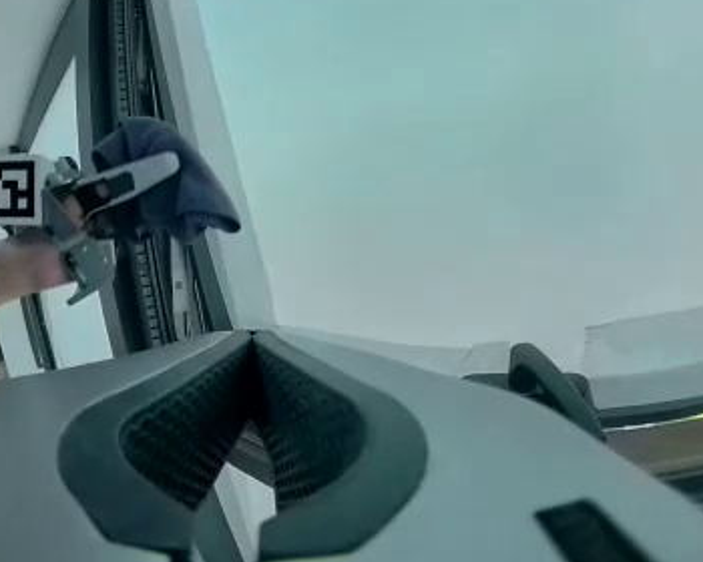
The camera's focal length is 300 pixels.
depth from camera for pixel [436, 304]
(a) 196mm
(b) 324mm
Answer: b
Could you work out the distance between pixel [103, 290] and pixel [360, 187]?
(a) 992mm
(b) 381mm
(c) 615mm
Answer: b
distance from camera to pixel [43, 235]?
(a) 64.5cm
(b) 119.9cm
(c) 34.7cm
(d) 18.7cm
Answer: d
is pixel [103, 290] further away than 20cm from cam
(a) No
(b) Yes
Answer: b
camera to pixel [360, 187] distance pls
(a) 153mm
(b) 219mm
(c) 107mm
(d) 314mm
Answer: d
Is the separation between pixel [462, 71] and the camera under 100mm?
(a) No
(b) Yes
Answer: a
